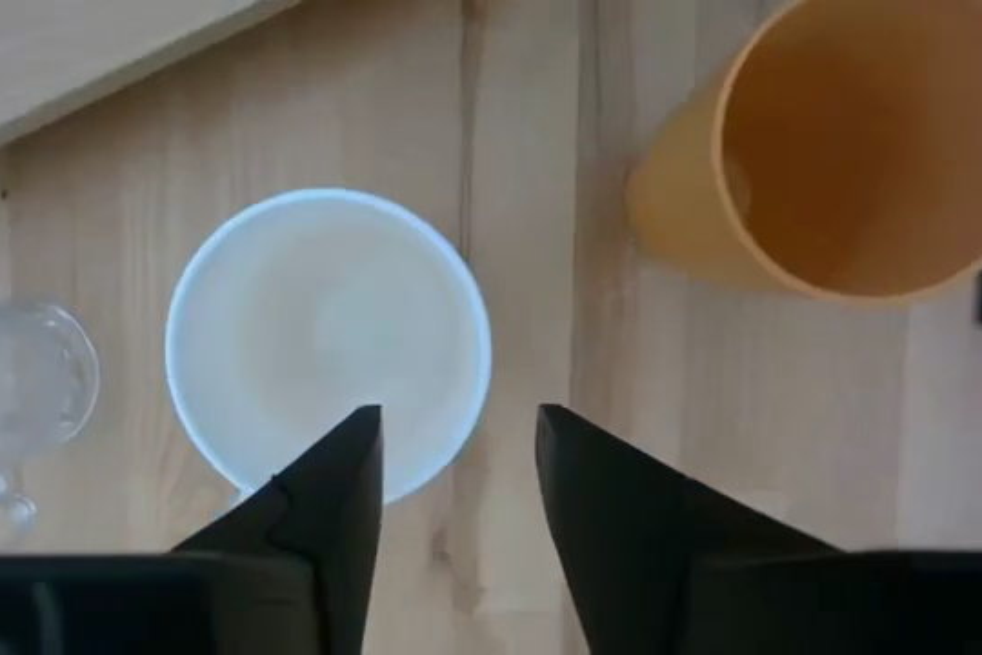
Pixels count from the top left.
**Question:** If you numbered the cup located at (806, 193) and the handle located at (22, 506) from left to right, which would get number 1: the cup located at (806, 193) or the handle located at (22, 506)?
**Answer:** the handle

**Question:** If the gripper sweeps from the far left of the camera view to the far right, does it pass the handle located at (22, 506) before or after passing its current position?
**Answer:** before

